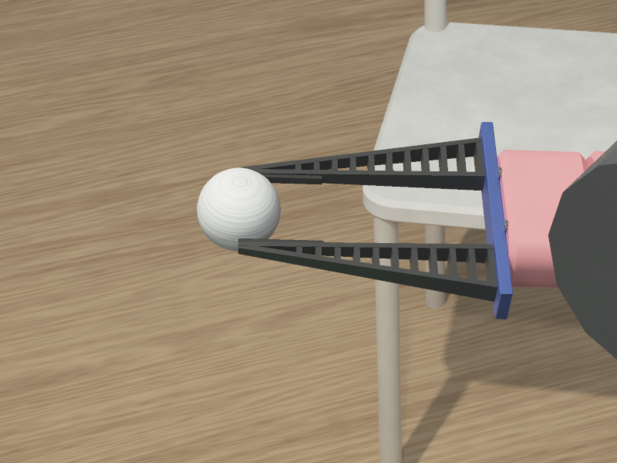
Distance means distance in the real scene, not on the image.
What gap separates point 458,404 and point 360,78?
2.838ft

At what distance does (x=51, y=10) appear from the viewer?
3312 millimetres

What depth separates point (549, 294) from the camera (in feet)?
8.385

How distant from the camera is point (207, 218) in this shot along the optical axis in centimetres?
82.0

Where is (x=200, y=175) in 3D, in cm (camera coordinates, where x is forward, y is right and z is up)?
(284.3, -17.5, 9.1)

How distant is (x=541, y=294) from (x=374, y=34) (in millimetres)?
807

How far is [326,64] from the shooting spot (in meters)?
3.109

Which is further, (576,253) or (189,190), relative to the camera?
(189,190)

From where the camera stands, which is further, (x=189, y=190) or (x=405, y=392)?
(x=189, y=190)

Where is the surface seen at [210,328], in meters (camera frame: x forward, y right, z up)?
(2.526, -0.142, -0.140)

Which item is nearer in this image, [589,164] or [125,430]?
[589,164]

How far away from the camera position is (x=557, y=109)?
2107 mm

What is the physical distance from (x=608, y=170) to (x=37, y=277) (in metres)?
2.097

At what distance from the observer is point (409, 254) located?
0.821 m

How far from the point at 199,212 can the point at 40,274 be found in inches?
73.13

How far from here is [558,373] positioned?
7.923 ft

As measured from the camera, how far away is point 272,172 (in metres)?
0.846

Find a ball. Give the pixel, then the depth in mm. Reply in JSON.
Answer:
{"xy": [237, 207], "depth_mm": 813}
